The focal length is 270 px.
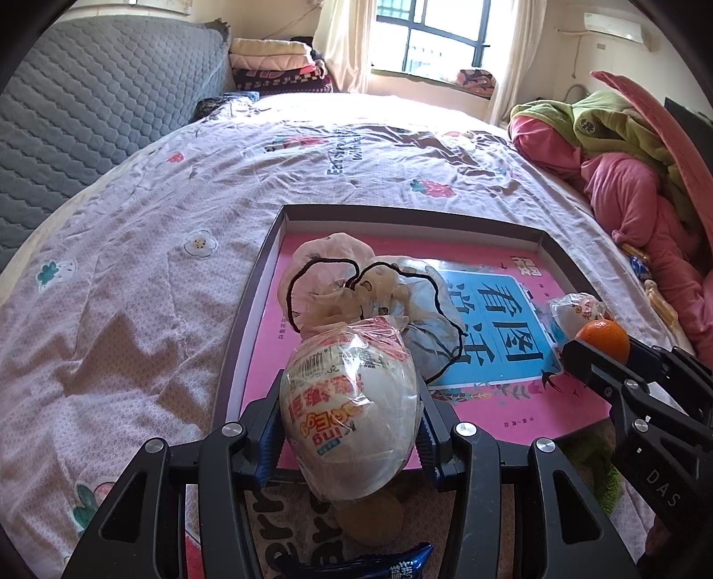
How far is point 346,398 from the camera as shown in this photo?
0.077 metres

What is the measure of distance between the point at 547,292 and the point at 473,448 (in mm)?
233

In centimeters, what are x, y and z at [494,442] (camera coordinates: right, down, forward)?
(4.4, 4.2, 6.9)

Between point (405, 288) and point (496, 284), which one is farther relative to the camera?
point (496, 284)

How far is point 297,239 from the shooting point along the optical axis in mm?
251

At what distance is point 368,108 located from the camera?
781mm

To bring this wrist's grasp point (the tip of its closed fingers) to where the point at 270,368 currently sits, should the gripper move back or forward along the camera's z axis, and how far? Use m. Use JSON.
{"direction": "forward", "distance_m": 0.026}

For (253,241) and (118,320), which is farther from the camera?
(253,241)

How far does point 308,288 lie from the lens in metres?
0.132

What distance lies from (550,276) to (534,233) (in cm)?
5.7

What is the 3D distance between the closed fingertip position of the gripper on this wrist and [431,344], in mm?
46

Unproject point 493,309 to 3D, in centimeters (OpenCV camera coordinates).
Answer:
(11.6, 0.3, 20.6)

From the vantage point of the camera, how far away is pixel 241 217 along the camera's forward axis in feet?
0.867

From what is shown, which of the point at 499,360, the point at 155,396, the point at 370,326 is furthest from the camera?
the point at 499,360

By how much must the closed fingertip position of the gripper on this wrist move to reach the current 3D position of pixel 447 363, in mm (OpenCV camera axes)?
(55, -1, 20)

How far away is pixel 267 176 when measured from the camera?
33.7 centimetres

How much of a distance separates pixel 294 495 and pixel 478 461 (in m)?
0.095

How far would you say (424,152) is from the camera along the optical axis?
0.481 meters

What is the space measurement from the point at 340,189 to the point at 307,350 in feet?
0.960

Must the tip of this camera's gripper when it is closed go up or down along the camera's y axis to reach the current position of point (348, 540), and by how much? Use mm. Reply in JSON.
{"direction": "down", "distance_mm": 76}

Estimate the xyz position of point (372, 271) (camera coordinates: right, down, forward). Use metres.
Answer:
(0.010, -0.017, 0.140)

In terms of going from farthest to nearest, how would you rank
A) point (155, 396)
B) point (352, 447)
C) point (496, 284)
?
point (496, 284)
point (155, 396)
point (352, 447)

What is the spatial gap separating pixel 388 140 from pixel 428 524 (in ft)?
2.006

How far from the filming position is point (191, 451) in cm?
6.8

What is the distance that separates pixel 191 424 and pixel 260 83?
1.851m

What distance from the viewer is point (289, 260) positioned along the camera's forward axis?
231mm

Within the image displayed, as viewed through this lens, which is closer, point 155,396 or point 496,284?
point 155,396
